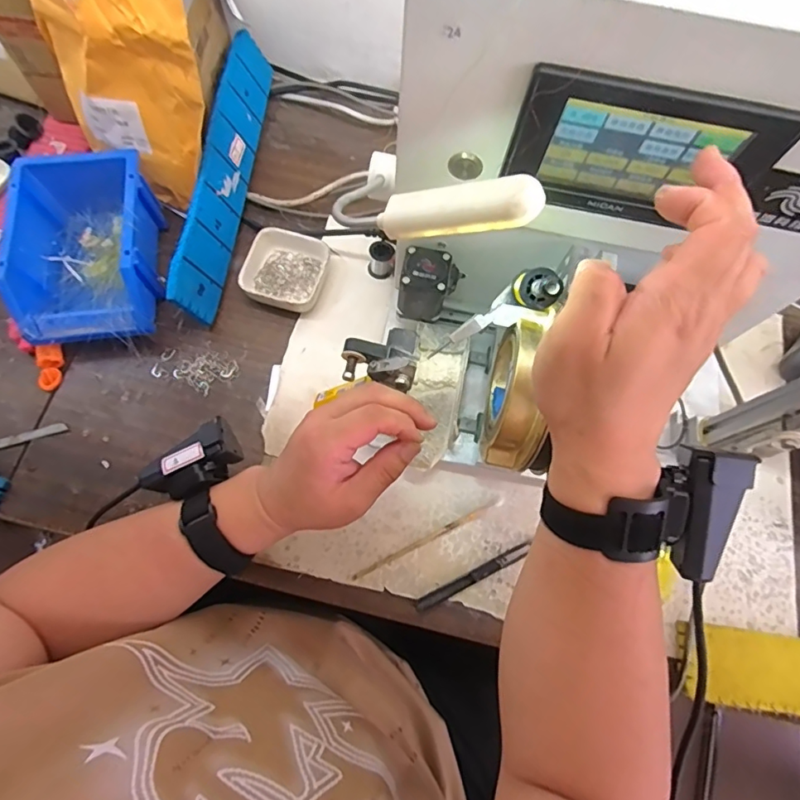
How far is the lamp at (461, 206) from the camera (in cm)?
25.2
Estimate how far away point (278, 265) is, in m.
0.532
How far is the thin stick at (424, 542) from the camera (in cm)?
46.9
